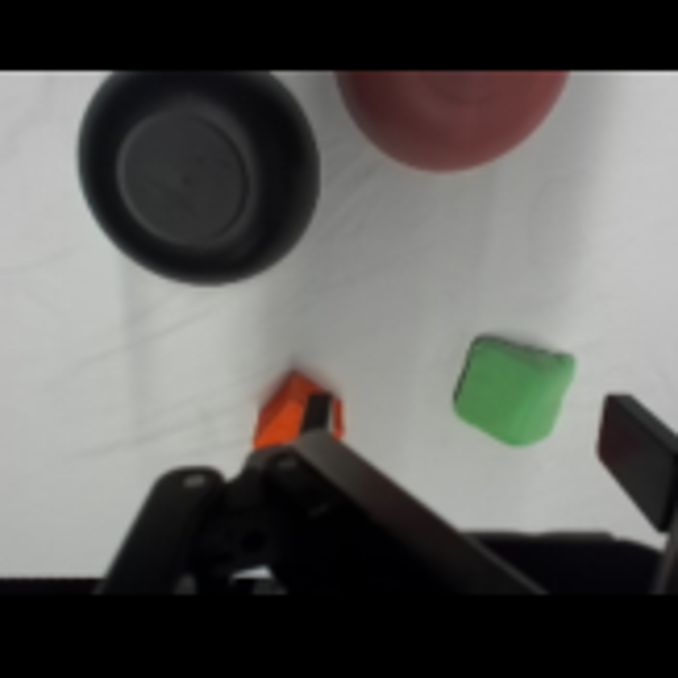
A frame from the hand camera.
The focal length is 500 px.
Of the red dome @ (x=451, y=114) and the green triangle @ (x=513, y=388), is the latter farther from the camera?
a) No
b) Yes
b
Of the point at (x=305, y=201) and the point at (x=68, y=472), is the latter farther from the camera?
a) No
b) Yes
b
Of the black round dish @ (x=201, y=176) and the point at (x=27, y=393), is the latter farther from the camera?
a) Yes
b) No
a
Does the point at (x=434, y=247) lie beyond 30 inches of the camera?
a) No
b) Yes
a
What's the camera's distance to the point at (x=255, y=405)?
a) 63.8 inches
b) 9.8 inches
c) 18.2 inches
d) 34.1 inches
c
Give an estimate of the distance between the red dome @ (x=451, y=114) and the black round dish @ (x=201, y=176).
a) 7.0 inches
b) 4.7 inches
a
